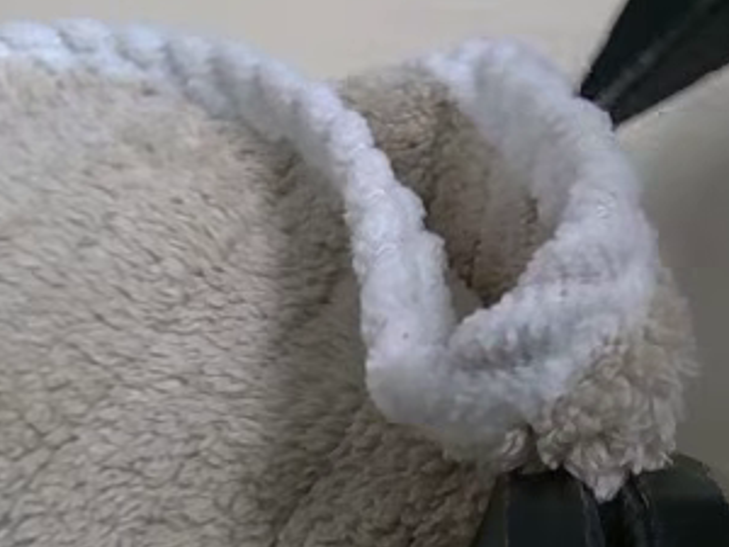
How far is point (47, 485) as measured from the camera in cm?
10.2

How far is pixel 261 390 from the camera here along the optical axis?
10.9cm

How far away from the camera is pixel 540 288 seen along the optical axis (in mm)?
77

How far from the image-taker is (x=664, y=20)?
10.3cm

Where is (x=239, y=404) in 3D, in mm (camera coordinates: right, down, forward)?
(-14, 15, 108)

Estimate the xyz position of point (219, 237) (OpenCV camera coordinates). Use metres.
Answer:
(-0.017, -0.004, 0.118)

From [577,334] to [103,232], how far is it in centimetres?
6.3

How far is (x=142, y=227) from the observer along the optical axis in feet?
0.384

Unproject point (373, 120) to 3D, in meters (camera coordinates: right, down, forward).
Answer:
(0.001, -0.017, 0.113)

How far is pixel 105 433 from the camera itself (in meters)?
0.106

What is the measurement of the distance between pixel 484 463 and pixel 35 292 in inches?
2.29

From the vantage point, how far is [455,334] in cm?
8.2

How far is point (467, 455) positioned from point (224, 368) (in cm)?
3.9

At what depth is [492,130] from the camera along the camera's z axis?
0.109 meters

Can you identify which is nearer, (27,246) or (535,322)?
(535,322)

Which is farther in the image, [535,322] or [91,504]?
[91,504]

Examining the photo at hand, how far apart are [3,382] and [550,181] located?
0.201 feet

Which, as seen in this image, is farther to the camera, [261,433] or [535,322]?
[261,433]

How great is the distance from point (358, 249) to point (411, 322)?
0.013 meters

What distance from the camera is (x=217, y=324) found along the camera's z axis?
0.113 metres

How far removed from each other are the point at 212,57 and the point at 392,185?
0.033 metres
